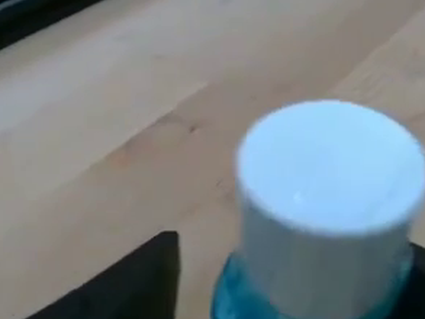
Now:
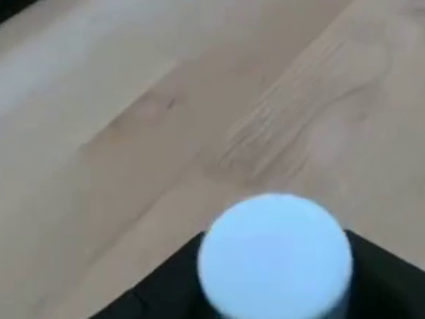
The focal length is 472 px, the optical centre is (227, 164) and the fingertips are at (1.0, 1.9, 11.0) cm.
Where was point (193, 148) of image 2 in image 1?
[215, 175]
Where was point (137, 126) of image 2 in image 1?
[155, 148]
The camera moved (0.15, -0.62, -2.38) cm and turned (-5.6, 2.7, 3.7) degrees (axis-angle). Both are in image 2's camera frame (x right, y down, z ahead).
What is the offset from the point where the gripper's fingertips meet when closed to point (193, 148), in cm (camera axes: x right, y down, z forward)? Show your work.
Same point in image 1: (215, 175)
Lens distortion: small
Corrected for the turn = (215, 175) rotated by (5.6, -2.7, -3.7) degrees = (192, 130)
Shift in y = 130 - 148 = -18 px
Pixels from centre = 130 - 164 = -34 px
Depth = (focal length * move down - pixels from centre * move ahead) / shift = (472 * (-0.62) - (-34) * (-2.38)) / (-18) = (-292.64 - 80.92) / (-18) = -373.56 / (-18) = 20.8 cm
Right of the camera = (x - centre x) * depth / focal length = (193 - 227) * 20.8 / 472 = -1.5 cm
Down from the camera = (y - centre y) * depth / focal length = (148 - 164) * 20.8 / 472 = -0.7 cm
Offset = (right, down, depth) - fingertips = (-1.5, -0.7, 20.8) - (1.0, 1.9, 11.0) = (-2.5, -2.6, 9.8) cm
Would closing now pinch that exact spot? no
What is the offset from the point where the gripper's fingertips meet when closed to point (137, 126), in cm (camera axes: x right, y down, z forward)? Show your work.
Same point in image 1: (155, 148)
Lens distortion: small
Corrected for the turn = (155, 148) rotated by (5.6, -2.7, -3.7) degrees = (129, 107)
Shift in y = 107 - 126 = -19 px
Pixels from centre = 107 - 164 = -57 px
Depth = (focal length * move down - pixels from centre * move ahead) / shift = (472 * (-0.62) - (-57) * (-2.38)) / (-19) = (-292.64 - 135.66) / (-19) = -428.3 / (-19) = 22.5 cm
Right of the camera = (x - centre x) * depth / focal length = (137 - 227) * 22.5 / 472 = -4.3 cm
Down from the camera = (y - centre y) * depth / focal length = (126 - 164) * 22.5 / 472 = -1.8 cm
Offset = (right, down, depth) - fingertips = (-4.3, -1.8, 22.5) - (1.0, 1.9, 11.0) = (-5.3, -3.7, 11.5) cm
Would closing now pinch that exact spot? no
